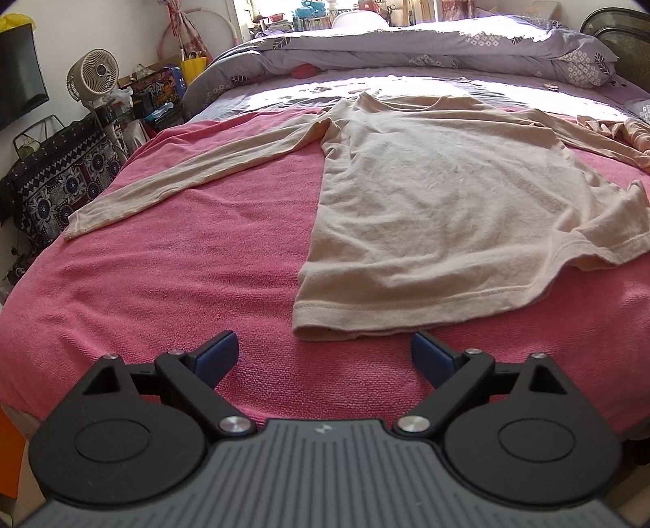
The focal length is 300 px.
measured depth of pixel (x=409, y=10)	66 in
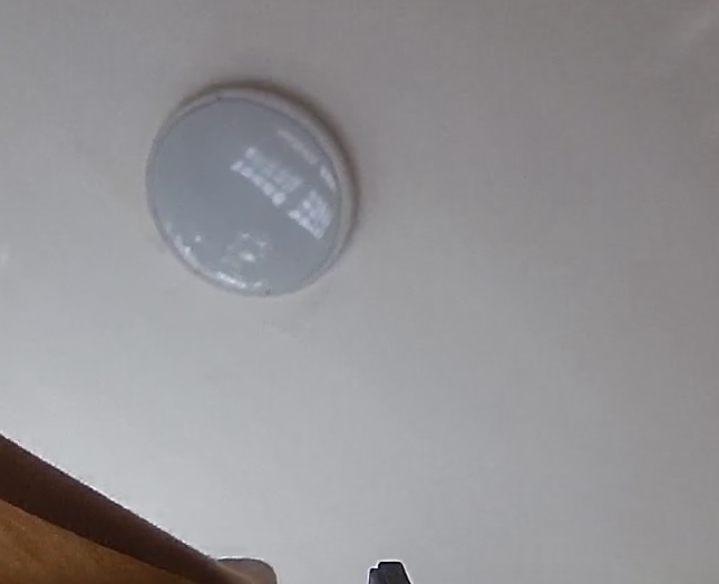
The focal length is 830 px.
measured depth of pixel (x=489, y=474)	79 in
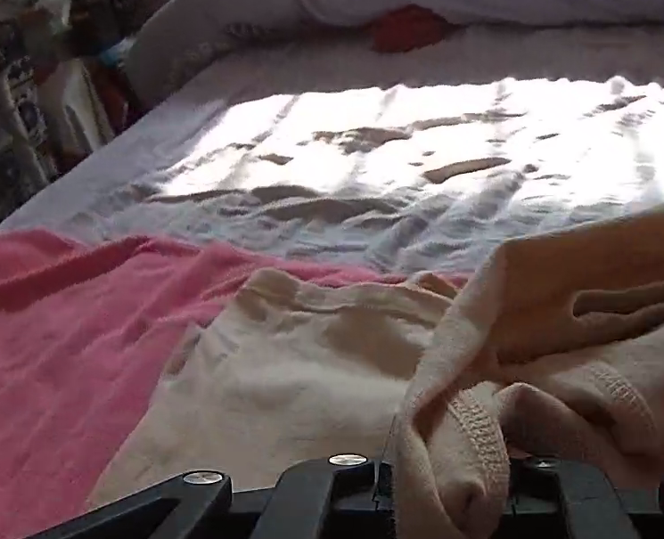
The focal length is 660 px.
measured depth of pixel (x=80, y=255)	20 in
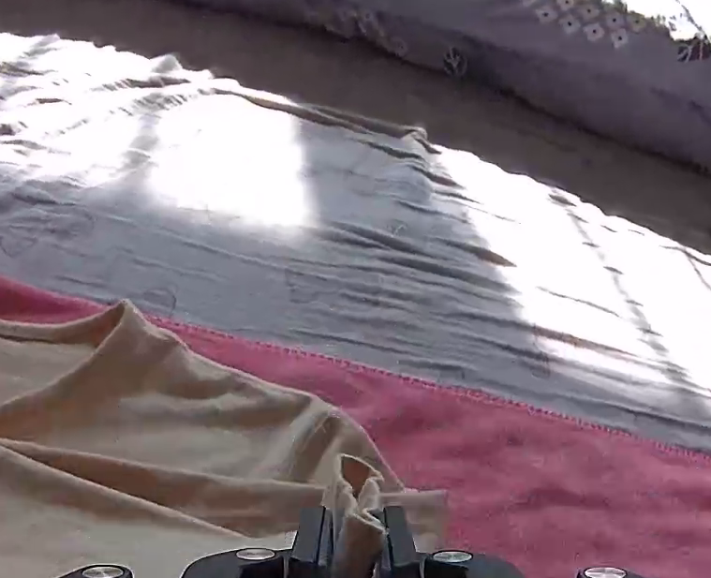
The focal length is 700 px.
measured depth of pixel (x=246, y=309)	13 in
